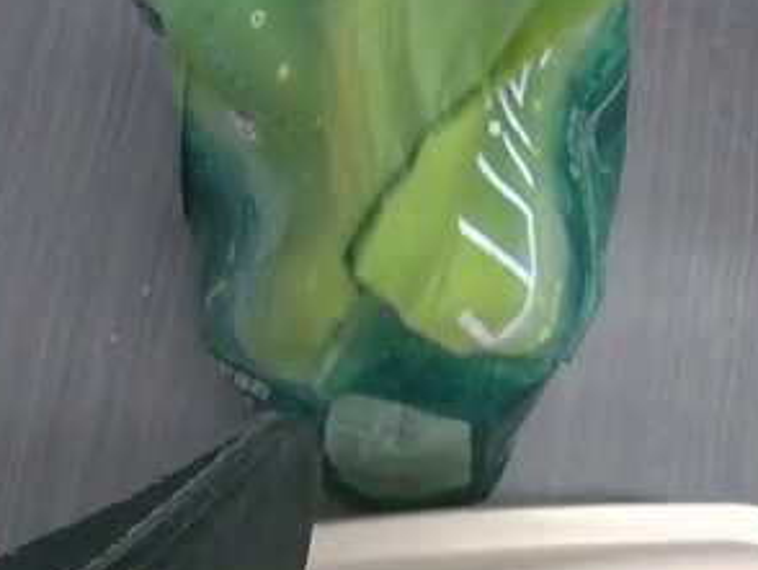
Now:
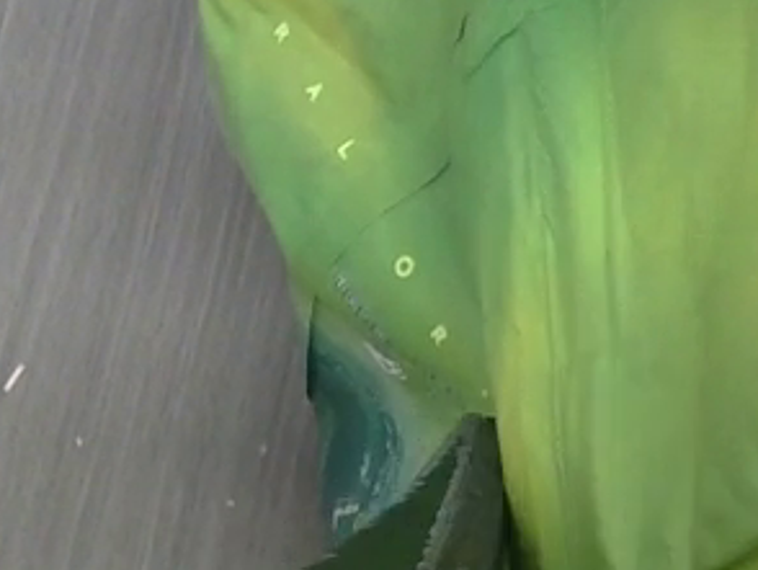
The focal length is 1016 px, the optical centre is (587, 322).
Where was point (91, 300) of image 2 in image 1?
out of view
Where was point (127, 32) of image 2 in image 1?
out of view
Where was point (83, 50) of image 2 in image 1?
out of view
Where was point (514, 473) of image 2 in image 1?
moved
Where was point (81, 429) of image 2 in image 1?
out of view
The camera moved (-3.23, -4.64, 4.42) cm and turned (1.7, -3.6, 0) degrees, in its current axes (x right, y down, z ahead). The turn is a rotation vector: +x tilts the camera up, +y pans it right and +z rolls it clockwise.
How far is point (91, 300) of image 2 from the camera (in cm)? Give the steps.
Match in image 1: out of view, so can't triangulate
Estimated depth ≈ 36.6 cm
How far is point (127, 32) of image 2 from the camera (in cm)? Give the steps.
Match in image 1: out of view, so can't triangulate
Estimated depth ≈ 38.9 cm
